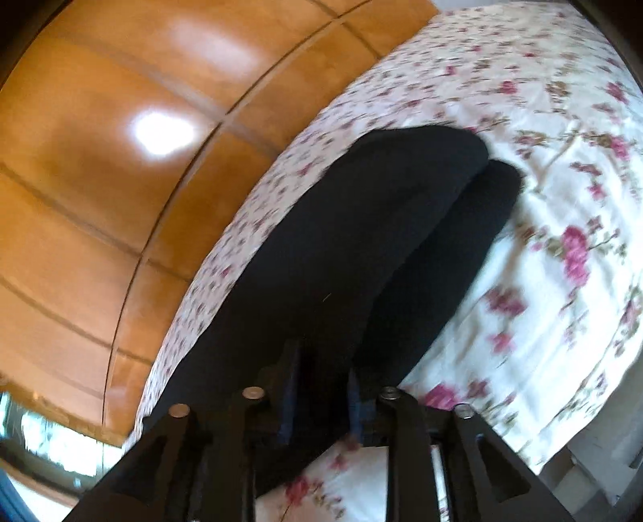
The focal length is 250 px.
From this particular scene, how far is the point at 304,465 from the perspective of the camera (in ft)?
0.36

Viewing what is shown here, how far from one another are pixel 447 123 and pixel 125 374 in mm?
1048

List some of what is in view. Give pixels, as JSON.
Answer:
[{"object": "pants", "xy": [341, 249]}]

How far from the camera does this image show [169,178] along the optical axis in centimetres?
43.1

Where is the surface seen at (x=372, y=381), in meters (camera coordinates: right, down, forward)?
(0.020, 0.038, 0.086)

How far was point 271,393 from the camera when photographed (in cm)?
8.0

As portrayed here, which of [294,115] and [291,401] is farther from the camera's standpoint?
[294,115]

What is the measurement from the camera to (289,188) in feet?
1.07

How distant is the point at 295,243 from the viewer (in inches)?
7.07

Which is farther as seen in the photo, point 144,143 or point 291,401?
point 144,143

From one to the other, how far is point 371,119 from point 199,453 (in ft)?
1.14

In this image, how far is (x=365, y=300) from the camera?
10.7 cm

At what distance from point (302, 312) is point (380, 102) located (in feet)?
1.01

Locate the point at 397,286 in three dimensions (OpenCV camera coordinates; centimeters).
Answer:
(3.6, 0.3, 11.3)

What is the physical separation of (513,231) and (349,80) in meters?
0.57

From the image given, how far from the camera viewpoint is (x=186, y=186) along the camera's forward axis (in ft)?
1.50

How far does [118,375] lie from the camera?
2.054ft

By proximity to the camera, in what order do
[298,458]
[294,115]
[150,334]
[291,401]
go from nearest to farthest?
[291,401] < [298,458] < [294,115] < [150,334]
